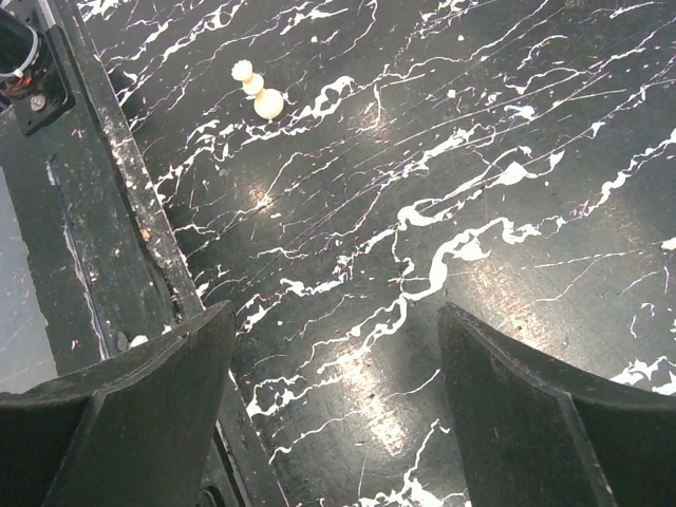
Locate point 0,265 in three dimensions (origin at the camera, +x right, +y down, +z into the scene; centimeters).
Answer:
(-34.5, 0.8, 41.8)

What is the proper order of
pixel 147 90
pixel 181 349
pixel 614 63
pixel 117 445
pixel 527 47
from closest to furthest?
pixel 117 445
pixel 181 349
pixel 614 63
pixel 527 47
pixel 147 90

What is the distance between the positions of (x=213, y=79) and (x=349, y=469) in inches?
13.88

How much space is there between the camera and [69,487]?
0.202 ft

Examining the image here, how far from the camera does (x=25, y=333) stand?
1.273ft

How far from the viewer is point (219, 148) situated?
0.369 metres

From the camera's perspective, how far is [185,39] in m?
0.411

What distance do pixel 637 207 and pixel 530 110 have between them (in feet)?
0.317

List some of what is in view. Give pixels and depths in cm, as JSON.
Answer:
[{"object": "peg", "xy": [256, 89], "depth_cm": 32.8}]

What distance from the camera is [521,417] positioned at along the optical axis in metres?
0.081

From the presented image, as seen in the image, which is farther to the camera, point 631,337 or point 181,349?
point 631,337

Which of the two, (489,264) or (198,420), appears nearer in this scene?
(198,420)

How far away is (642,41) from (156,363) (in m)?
0.359

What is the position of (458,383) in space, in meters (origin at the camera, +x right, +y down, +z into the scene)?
(0.036, 0.037, 0.123)

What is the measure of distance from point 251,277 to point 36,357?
22.8cm

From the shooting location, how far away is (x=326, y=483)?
0.280m

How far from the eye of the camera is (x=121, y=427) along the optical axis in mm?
72

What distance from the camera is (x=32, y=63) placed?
17.91 inches
